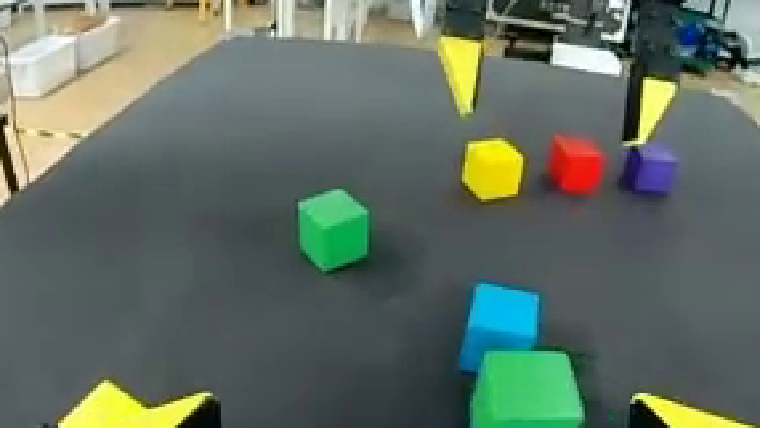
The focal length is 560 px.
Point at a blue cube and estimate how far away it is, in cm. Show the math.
Location: (500, 312)
Endpoints: (465, 325), (535, 338)
Apparent span = √((535 − 465)² + (338 − 325)²) = 71 px
Physical span ≈ 3.1 cm
Depth = focal length × physical span / apparent span = 560 × 3.1 / 71 = 24.5 cm
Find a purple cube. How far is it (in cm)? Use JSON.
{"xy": [649, 174], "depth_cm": 41.9}
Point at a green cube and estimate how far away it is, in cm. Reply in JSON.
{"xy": [524, 410], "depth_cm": 16.6}
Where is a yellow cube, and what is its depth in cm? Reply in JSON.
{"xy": [495, 166], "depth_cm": 38.1}
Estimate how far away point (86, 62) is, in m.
2.668
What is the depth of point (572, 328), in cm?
28.7
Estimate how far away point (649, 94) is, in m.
0.277
